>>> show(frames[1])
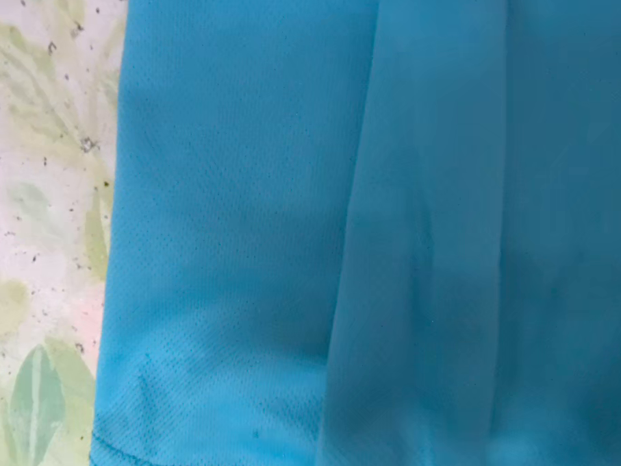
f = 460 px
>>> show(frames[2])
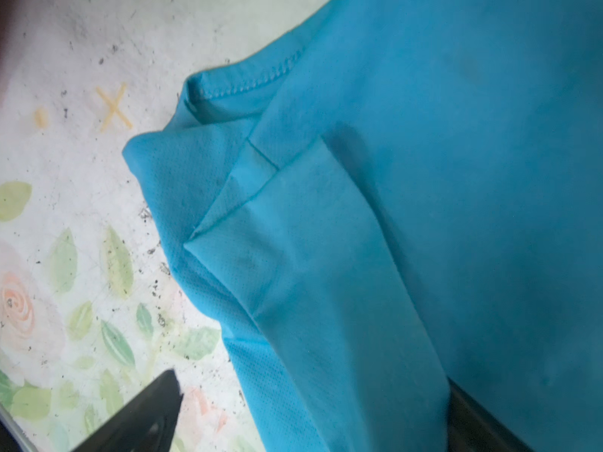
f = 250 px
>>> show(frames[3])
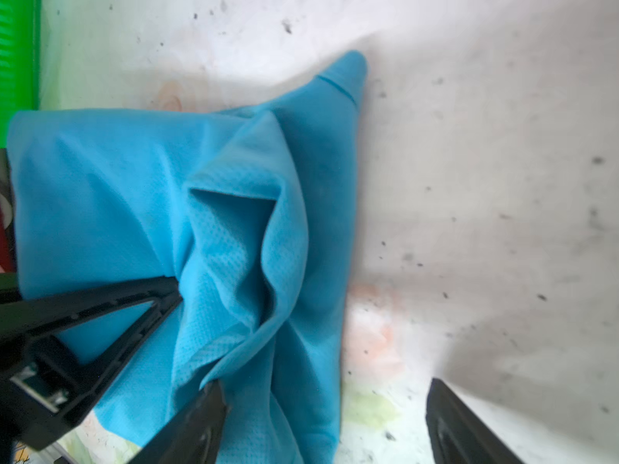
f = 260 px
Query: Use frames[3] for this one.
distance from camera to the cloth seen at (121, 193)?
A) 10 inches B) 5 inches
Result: B
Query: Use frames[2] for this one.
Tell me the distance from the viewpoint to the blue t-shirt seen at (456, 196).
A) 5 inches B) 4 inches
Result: B
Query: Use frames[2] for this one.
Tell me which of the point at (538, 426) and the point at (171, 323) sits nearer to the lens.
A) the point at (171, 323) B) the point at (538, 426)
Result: B
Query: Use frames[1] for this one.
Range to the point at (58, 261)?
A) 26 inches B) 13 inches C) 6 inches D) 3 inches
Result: C
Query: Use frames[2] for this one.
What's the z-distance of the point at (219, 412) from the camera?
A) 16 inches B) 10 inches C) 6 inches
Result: C
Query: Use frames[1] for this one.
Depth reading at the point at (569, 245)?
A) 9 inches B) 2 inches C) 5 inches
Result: C
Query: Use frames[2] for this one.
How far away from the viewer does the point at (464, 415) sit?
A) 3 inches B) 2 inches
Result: A
